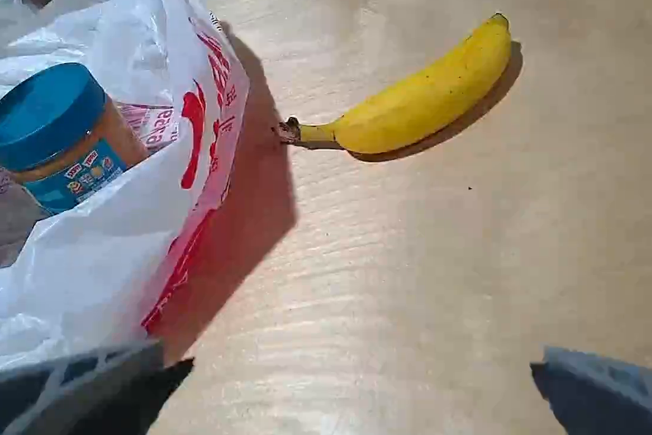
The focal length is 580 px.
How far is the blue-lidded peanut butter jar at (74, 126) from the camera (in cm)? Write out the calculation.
Actual size ≈ 6.9 cm
Opposite edges: (10, 174), (110, 100)
Apparent size = √((110 - 10)² + (174 - 100)²) = 124 px
Distance from the camera = focal length × actual size / apparent size = 580 × 6.9 / 124 = 32.3 cm
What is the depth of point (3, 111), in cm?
33.0
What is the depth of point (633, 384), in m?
0.089
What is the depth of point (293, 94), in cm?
40.9
